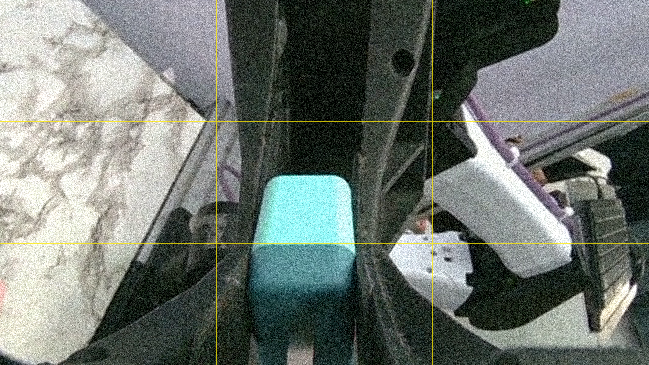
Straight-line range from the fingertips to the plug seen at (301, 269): 2 cm.
